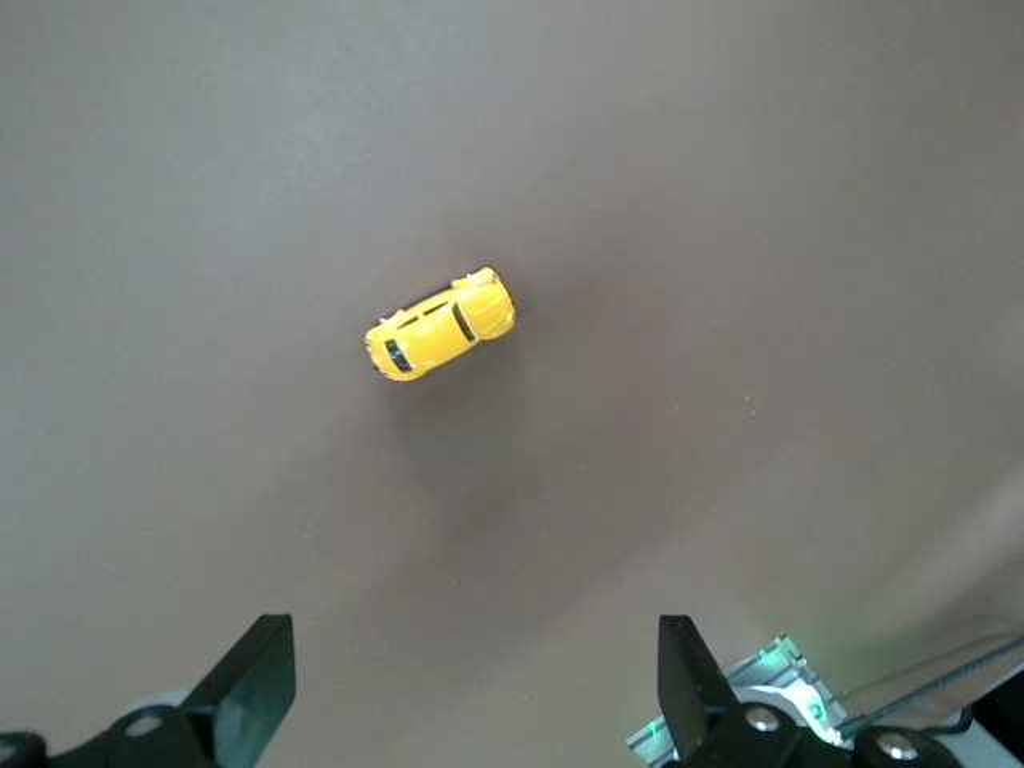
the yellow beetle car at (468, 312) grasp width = 45 millimetres
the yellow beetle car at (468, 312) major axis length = 106 millimetres
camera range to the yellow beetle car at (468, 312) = 422 millimetres
